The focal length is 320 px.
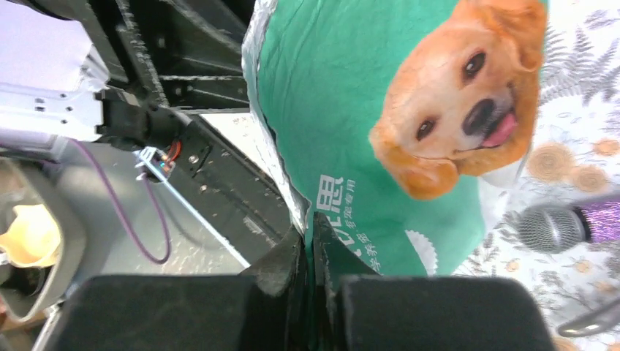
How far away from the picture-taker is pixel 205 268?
0.550 metres

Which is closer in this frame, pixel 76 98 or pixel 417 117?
pixel 417 117

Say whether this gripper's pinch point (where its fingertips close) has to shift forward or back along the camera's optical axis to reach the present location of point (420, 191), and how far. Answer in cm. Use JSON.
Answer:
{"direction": "forward", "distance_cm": 4.1}

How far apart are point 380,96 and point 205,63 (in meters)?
0.092

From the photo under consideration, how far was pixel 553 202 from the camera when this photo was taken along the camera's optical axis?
366mm

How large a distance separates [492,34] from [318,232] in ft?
0.445

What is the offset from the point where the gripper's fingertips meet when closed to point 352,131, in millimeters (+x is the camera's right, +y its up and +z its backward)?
(22, 44, -21)

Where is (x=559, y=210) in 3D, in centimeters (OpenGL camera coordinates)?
(26.5, -3.4, -33.6)

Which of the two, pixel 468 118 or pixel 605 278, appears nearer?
pixel 468 118

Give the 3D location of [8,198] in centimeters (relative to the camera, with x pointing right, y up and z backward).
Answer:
(-68.0, -4.3, -69.8)

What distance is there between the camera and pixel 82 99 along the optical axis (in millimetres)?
420

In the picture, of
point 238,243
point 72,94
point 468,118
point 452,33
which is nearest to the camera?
point 452,33

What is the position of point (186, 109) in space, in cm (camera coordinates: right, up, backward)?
(-7.1, 3.9, -17.7)

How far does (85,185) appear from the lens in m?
0.685

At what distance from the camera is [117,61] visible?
15.0 centimetres

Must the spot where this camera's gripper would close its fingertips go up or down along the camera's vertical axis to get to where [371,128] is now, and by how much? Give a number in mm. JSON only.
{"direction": "up", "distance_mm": 46}

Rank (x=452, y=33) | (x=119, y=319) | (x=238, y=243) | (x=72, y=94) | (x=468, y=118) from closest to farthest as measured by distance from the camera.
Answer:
(x=119, y=319)
(x=452, y=33)
(x=468, y=118)
(x=72, y=94)
(x=238, y=243)

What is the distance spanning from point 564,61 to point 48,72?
90.7 centimetres

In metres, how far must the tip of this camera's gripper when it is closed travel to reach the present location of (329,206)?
0.018

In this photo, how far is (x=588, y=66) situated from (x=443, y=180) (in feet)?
1.034

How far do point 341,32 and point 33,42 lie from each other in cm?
75.3

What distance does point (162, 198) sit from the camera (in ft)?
1.955

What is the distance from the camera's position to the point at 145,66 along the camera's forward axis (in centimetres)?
15.2

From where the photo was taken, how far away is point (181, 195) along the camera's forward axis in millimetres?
573

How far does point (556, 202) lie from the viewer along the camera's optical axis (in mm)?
365

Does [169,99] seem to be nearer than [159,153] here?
Yes

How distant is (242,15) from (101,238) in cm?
67.6
